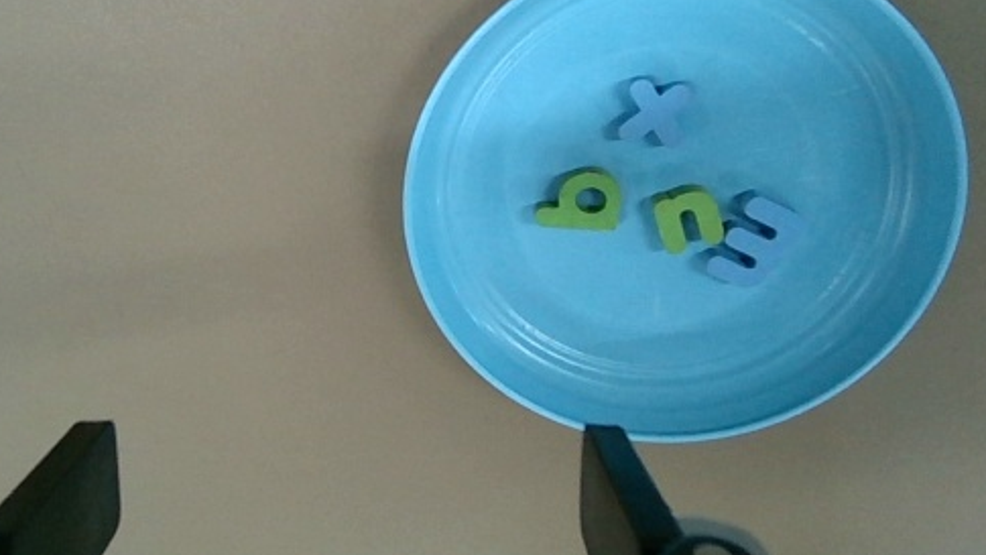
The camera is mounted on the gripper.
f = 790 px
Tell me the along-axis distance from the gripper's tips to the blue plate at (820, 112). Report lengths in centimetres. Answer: 13.7
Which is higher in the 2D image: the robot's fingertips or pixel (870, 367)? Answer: pixel (870, 367)
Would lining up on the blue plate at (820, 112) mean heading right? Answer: yes
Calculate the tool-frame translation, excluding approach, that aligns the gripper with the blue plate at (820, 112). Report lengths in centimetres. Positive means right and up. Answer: 16.8, 7.3
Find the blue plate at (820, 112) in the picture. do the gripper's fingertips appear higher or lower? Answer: lower
